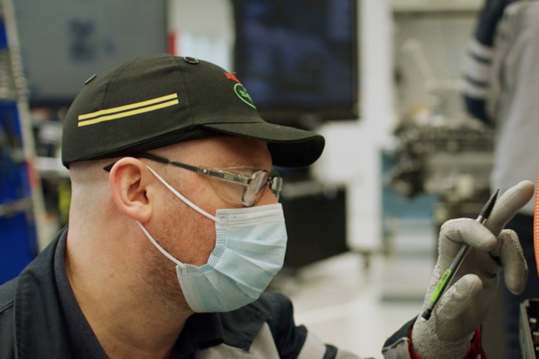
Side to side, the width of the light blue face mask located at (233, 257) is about 0.172m.
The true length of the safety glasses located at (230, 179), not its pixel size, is 0.178m.
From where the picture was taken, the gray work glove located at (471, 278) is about 0.779m away.
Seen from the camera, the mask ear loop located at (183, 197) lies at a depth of 0.884m.
